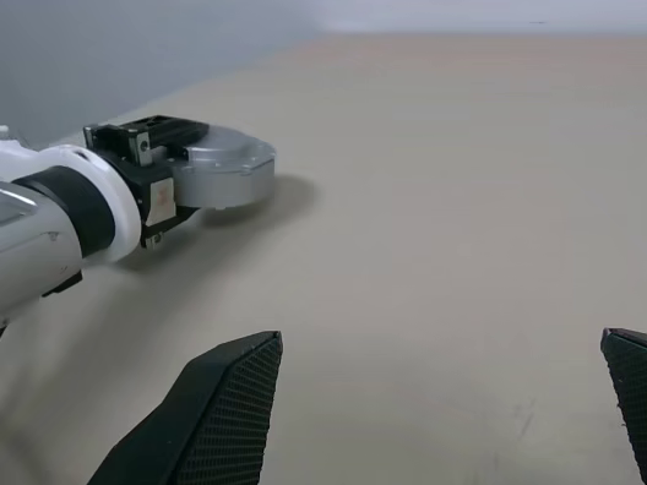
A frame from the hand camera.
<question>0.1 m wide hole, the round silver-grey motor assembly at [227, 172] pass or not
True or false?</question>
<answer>true</answer>
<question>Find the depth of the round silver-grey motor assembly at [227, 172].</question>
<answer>~0.283 m</answer>
